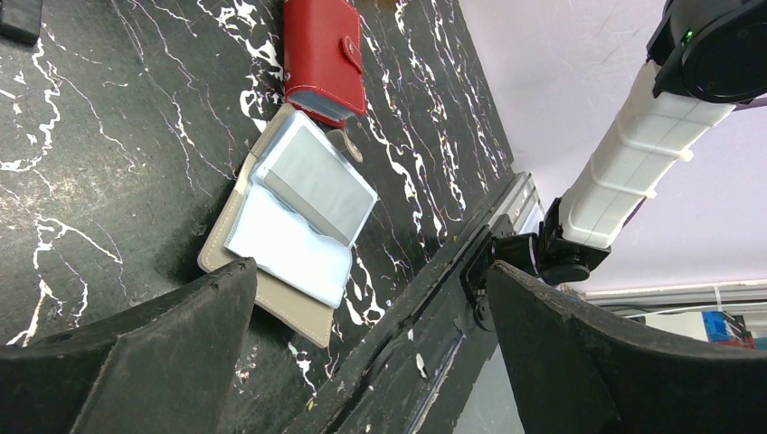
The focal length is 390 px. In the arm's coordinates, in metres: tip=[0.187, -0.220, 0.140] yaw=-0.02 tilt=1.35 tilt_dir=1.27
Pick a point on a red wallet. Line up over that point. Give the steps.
Red wallet: at (323, 26)
Spot straight below the gripper: (199, 297)
Error right in the picture ~ 0.050 m
Error up in the picture ~ 0.218 m
Picture right, in the arm's axes = (cos(yaw), sin(yaw)) = (cos(-0.02), sin(-0.02)) = (1.000, -0.020)
Picture up, in the arm's axes = (-sin(yaw), cos(yaw)) = (0.020, 1.000)
Move = error right * picture right + error up * picture up = 0.050 * (1.000, -0.020) + 0.218 * (0.020, 1.000) = (0.054, 0.217) m
Target = tip + move = (0.187, -0.220) + (0.054, 0.217) = (0.241, -0.003) m
Distance to move = sqrt(0.054**2 + 0.217**2) = 0.224 m
Lined up to begin with (within 0.02 m)? 0.224 >= 0.02, so no
